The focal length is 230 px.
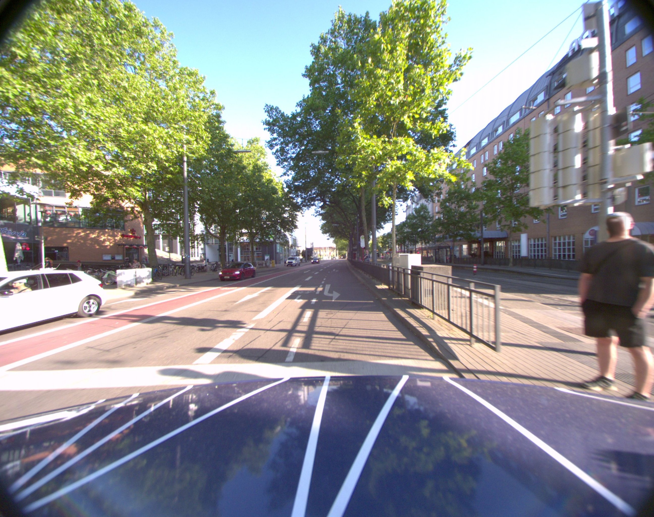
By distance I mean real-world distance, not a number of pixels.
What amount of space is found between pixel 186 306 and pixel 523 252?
45188mm

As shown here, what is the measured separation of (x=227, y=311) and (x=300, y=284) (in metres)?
6.83

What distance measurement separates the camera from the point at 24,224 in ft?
101

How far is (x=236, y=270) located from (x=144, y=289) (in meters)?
5.75

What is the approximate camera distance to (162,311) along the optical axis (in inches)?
311

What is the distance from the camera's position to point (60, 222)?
3348cm

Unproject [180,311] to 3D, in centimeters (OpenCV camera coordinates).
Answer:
(-503, 171, 780)

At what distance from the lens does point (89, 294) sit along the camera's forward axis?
22.6 ft

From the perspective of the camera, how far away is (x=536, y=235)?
33709 millimetres

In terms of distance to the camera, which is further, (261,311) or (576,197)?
(261,311)

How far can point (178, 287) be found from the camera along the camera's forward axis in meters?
14.6

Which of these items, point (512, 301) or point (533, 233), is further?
point (533, 233)

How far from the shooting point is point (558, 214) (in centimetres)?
319

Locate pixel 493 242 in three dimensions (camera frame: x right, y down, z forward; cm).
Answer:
(3099, -344, 4313)

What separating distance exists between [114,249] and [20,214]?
1066cm

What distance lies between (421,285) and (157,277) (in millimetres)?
19460

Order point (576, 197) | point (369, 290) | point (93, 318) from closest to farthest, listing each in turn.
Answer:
point (576, 197)
point (93, 318)
point (369, 290)

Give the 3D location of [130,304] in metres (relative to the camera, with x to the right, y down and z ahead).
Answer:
(-8.11, 1.78, 9.43)

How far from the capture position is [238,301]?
30.6 ft

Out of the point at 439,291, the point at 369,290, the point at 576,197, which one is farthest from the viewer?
the point at 369,290

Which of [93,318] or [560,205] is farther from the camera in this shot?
[93,318]

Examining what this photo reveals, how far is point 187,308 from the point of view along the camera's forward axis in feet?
27.2

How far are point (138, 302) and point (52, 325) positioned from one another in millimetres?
3291
